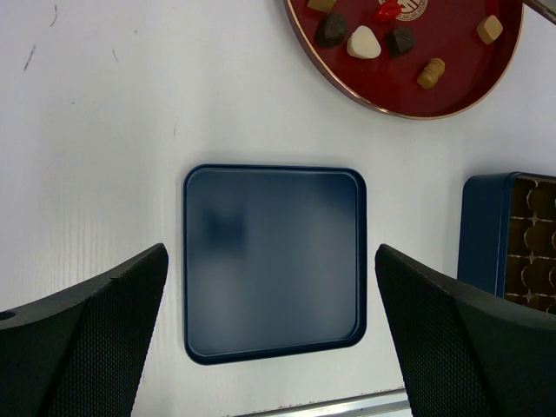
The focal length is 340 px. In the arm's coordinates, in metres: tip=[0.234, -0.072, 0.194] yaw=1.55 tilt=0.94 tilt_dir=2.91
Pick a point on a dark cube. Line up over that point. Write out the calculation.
Dark cube: pixel (400, 41)
Spot straight below the gripper: (220, 235)
Offset right in the image ≈ 0.184 m
Offset up in the image ≈ 0.204 m
Image right, in the arm's axes = (cos(yaw), sin(yaw)) = (cos(1.55), sin(1.55)) = (0.021, 1.000)
Image up, in the arm's axes = (-sin(yaw), cos(yaw)) = (-1.000, 0.021)
Move = offset right × image right + offset up × image up = 0.184 × (0.021, 1.000) + 0.204 × (-1.000, 0.021) = (-0.200, 0.188) m
Goal = tip + move = (0.234, -0.072) + (-0.200, 0.188) = (0.034, 0.116) m
Length of the move = √((-0.200)² + 0.188²) = 0.274 m
Lined up to begin with (within 0.02 m)? 0.274 ≥ 0.02, so no
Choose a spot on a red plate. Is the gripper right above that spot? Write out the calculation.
Red plate: pixel (380, 82)
Spot straight below the gripper: (220, 235)
Offset right in the image ≈ 0.170 m
Offset up in the image ≈ 0.164 m
Image right, in the arm's axes = (cos(yaw), sin(yaw)) = (cos(1.55), sin(1.55)) = (0.021, 1.000)
Image up, in the arm's axes = (-sin(yaw), cos(yaw)) = (-1.000, 0.021)
Move = offset right × image right + offset up × image up = 0.170 × (0.021, 1.000) + 0.164 × (-1.000, 0.021) = (-0.160, 0.173) m
Goal = tip + move = (0.234, -0.072) + (-0.160, 0.173) = (0.074, 0.101) m
Length of the move = √((-0.160)² + 0.173²) = 0.236 m
Lined up (within 0.02 m)? 0.236 ≥ 0.02, so no
